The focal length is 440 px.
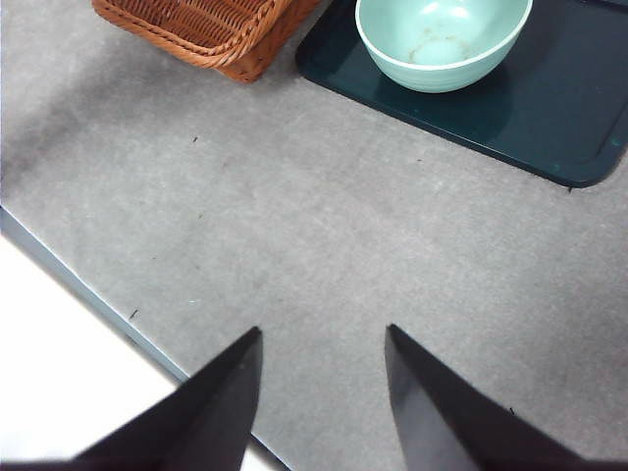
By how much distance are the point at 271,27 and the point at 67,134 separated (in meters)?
0.230

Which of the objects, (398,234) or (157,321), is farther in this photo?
(157,321)

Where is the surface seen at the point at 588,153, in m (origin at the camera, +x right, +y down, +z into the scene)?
(0.181, -0.055, 0.302)

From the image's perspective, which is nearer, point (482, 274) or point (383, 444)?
point (383, 444)

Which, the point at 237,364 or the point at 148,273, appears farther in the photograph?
the point at 148,273

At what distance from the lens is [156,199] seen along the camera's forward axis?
38.0 centimetres

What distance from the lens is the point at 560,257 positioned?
0.286 metres

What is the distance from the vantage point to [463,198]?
1.035ft

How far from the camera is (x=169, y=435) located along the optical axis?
0.239 ft

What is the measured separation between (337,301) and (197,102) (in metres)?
0.233

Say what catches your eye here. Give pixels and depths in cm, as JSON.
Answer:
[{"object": "bowl", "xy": [442, 40], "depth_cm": 36.4}]

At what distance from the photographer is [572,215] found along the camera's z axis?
0.293 m

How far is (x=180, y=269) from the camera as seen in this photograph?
0.349 m

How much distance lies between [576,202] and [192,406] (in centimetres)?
29.3

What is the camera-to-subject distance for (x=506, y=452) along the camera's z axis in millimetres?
67

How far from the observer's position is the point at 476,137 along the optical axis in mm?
326

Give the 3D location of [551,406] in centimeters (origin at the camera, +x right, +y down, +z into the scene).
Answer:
(13.3, 10.0, 25.7)

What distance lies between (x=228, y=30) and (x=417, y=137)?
21.7 cm
